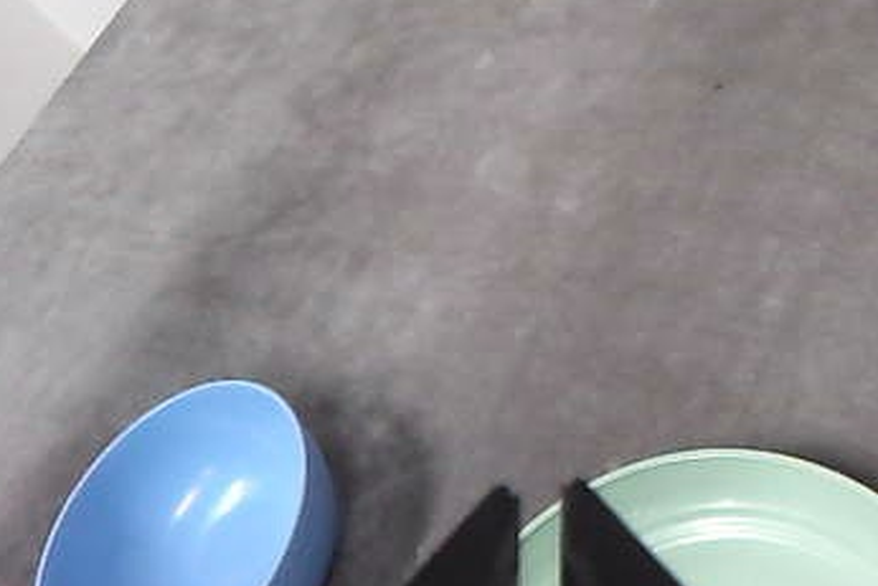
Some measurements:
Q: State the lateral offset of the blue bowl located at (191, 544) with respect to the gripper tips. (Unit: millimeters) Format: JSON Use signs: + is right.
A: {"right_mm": -154}
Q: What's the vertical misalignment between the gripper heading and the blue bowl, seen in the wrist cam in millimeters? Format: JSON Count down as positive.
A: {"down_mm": 238}
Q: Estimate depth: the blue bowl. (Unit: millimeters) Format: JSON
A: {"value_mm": 514}
